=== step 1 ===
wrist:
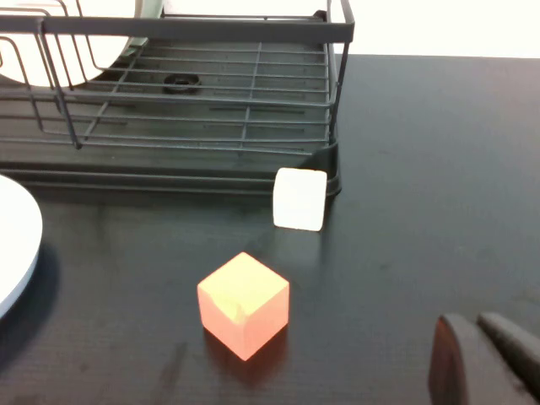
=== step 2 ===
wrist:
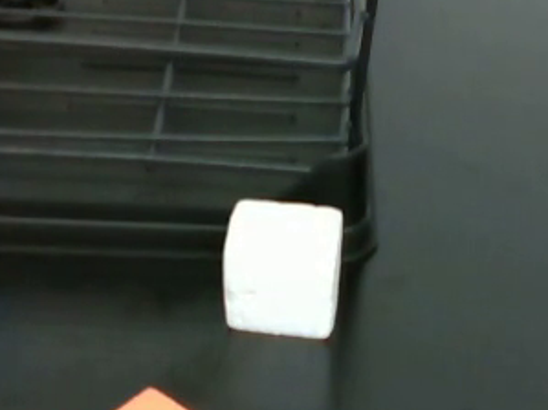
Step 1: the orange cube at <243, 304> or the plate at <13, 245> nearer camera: orange cube
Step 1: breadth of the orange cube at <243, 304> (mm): 53
